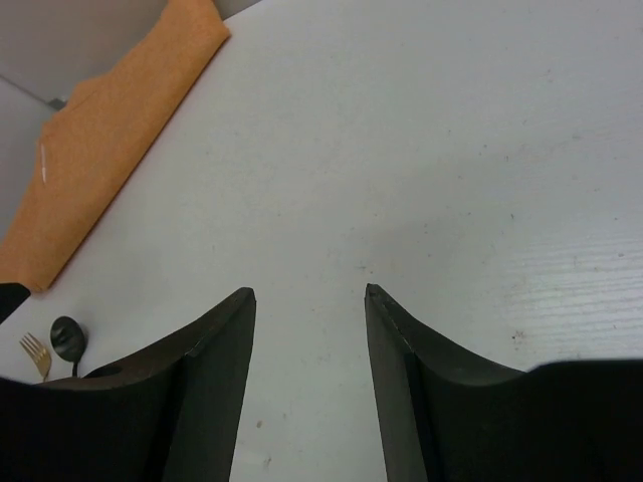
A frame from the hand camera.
1. Where in the image do you see the spoon, and how far from the camera (in centimeters)?
(67,336), 44.1 cm
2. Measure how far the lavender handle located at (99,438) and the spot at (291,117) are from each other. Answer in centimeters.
I can't find the lavender handle in this picture.
